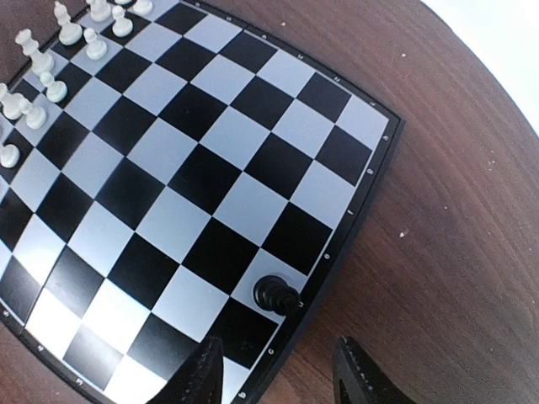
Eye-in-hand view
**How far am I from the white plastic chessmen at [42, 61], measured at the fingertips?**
That's about 0.235 m.

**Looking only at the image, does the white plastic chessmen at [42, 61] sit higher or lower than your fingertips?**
In the image, the white plastic chessmen at [42, 61] appears higher than the fingertips.

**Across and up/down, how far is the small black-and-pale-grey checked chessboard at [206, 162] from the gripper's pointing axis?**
Go 0.040 m left and 0.043 m up.

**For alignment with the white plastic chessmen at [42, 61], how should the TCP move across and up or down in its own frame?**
Go 0.169 m left and 0.122 m up.

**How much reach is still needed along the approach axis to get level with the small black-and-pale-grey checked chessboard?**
Looks like 0.094 m.

